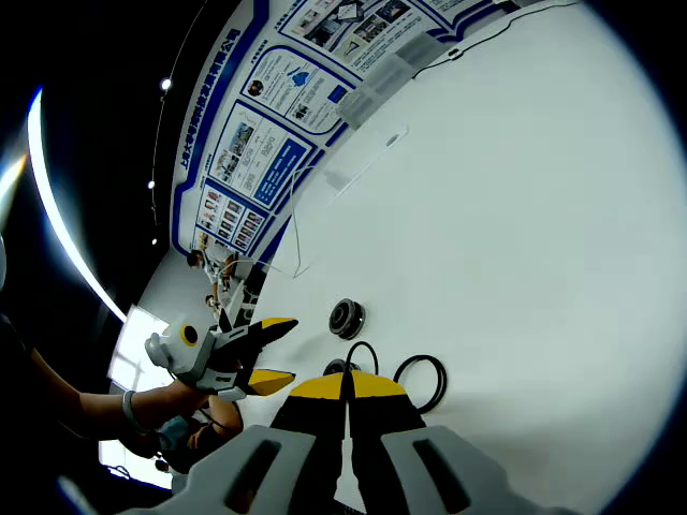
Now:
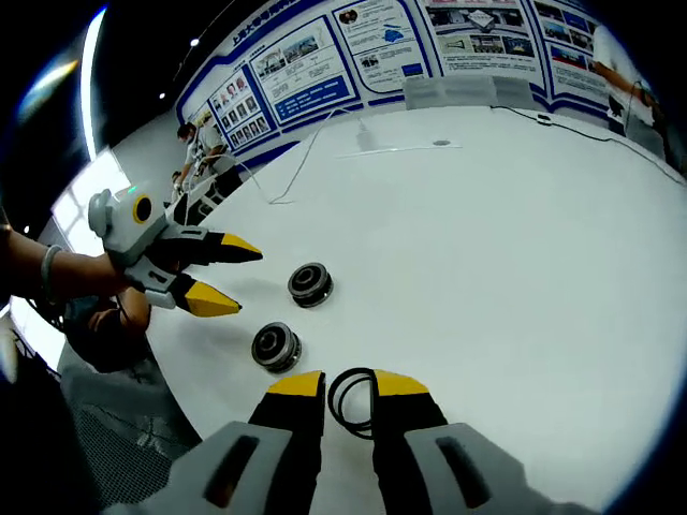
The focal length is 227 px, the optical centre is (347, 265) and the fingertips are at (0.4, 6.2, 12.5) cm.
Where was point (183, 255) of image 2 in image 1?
[239, 354]
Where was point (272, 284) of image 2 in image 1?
[319, 337]
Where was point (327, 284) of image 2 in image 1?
[358, 311]
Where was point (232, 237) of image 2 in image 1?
[269, 320]
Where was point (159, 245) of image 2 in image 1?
[216, 354]
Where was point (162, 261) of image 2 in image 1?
[223, 366]
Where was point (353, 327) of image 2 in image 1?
[392, 331]
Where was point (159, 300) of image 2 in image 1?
[231, 396]
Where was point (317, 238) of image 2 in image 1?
[340, 281]
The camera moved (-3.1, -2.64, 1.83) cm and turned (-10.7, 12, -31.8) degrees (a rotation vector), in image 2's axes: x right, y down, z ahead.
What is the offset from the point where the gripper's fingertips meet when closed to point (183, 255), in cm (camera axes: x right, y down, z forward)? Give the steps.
Match in image 1: (239, 354)
Lens distortion: too large to triangulate
Depth ≈ 20.2 cm
Right of the camera ≈ -18.1 cm
Down from the camera ≈ -1.0 cm
Offset = (right, down, depth) − fingertips = (-18.1, -1.0, 20.2) − (0.4, 6.2, 12.5) = (-18.5, -7.2, 7.7) cm
If I closed now, would that point be between the fingertips? no
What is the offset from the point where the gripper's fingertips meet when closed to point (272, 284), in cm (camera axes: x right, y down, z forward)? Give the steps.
Match in image 1: (319, 337)
Lens distortion: too large to triangulate
Depth ≈ 25.7 cm
Right of the camera ≈ -8.9 cm
Down from the camera ≈ 2.3 cm
Offset = (right, down, depth) − fingertips = (-8.9, 2.3, 25.7) − (0.4, 6.2, 12.5) = (-9.3, -3.9, 13.2) cm
If I closed now, would that point be between the fingertips? no
